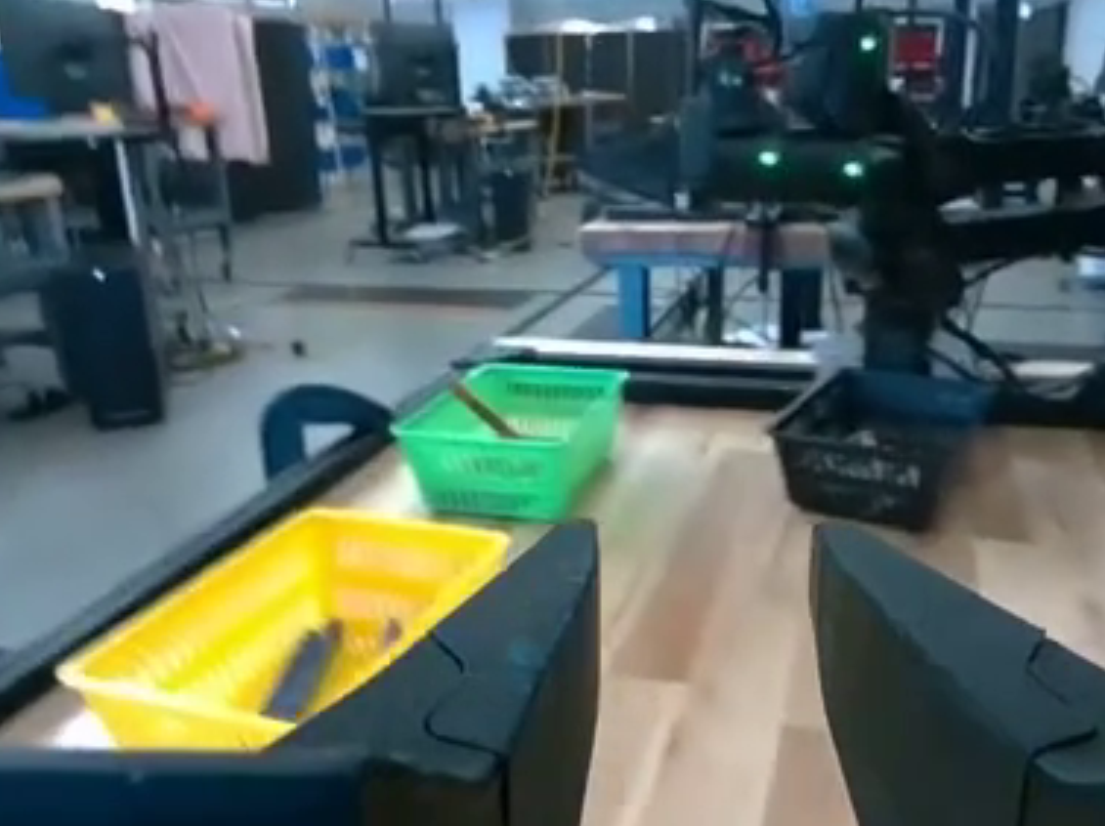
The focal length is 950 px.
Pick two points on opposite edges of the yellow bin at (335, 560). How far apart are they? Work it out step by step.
Real size ~ 16.1 cm
Edge pixels: (112, 737), (445, 524)
Size in the image = sqrt((445 - 112)**2 + (737 - 524)**2) = 395 px
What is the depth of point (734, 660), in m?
0.44
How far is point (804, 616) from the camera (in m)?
0.47
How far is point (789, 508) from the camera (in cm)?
59.7
